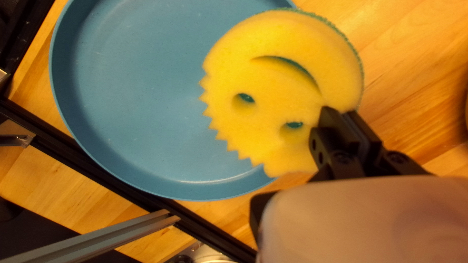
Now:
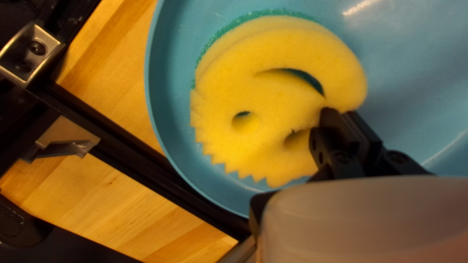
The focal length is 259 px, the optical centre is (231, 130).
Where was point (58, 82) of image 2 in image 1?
[9, 98]
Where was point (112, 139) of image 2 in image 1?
[47, 135]
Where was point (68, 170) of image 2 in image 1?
[25, 161]
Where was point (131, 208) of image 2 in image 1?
[75, 191]
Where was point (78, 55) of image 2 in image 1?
[19, 80]
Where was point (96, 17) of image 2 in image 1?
[27, 57]
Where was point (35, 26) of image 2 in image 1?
out of view
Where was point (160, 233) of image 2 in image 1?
[102, 214]
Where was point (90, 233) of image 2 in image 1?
[49, 213]
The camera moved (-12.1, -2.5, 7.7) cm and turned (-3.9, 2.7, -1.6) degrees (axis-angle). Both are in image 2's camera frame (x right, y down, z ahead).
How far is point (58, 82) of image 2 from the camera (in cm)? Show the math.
Match in image 1: (9, 98)
Lens distortion: small
Corrected for the turn = (9, 98) rotated by (3.9, -2.7, 1.6) degrees = (-15, 71)
Disparity in x = -15 - 58 = -73 px
Pixels from centre = -15 - 231 = -246 px
Depth = (focal length · move right - pixels from centre · move ahead) / disparity = (259 · (-12.1) - (-246) · 7.7) / (-73) = (-3133.9 - (-1894.2)) / (-73) = -1239.7 / (-73) = 17.0 cm
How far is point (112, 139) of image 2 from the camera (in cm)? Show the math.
Match in image 1: (47, 135)
Lens distortion: small
Corrected for the turn = (47, 135) rotated by (3.9, -2.7, 1.6) degrees = (28, 112)
Disparity in x = 28 - 112 = -84 px
Pixels from centre = 28 - 231 = -203 px
Depth = (focal length · move right - pixels from centre · move ahead) / disparity = (259 · (-12.1) - (-203) · 7.7) / (-84) = (-3133.9 - (-1563.1)) / (-84) = -1570.8 / (-84) = 18.7 cm
